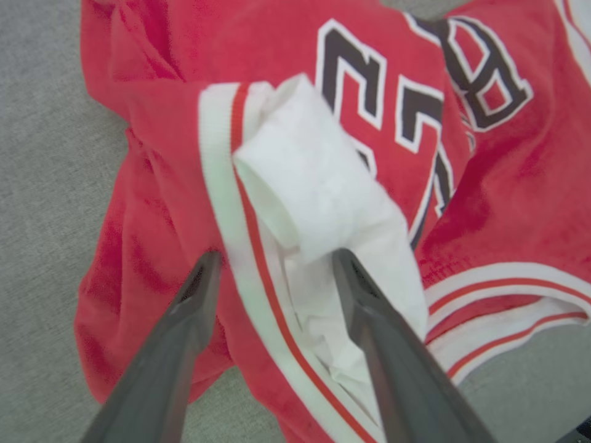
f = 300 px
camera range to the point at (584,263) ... 18 cm
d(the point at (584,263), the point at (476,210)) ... 7 cm
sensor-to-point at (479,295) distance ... 17 cm
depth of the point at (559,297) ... 17 cm
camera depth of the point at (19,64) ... 14 cm
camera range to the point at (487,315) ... 17 cm
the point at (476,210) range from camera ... 17 cm
